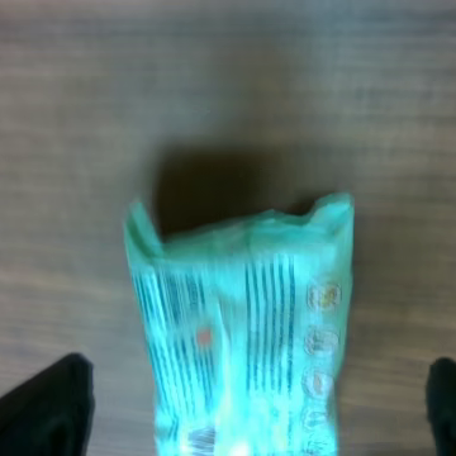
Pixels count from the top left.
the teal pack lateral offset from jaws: left by 7 millimetres
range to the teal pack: 114 millimetres
